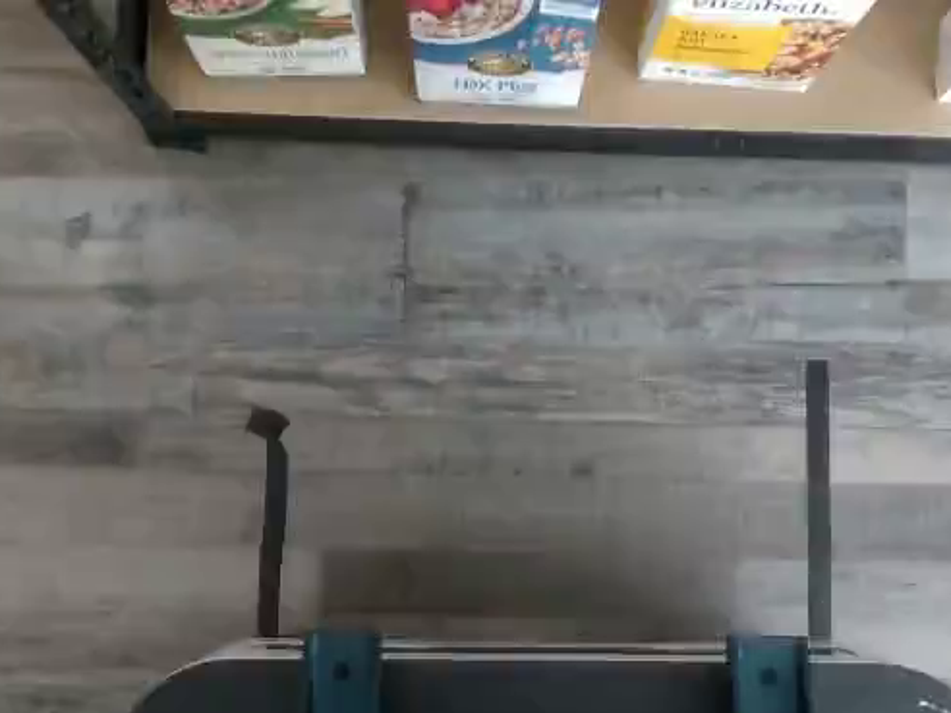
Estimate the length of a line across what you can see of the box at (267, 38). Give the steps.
Physical size ≈ 12.6 cm
Endpoints: (186, 38), (362, 38)
Apparent size = 362 − 186 = 176 px
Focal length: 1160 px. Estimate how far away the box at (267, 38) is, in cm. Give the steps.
Depth = focal length × physical size ÷ apparent size = 1160 × 12.6 ÷ 176 = 83.0 cm
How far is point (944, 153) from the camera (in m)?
0.96
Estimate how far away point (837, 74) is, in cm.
91.9
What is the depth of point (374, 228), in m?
1.00
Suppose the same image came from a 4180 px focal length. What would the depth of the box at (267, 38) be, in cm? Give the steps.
Depth = focal length × physical size ÷ apparent size = 4180 × 12.6 ÷ 176 = 299.2 cm
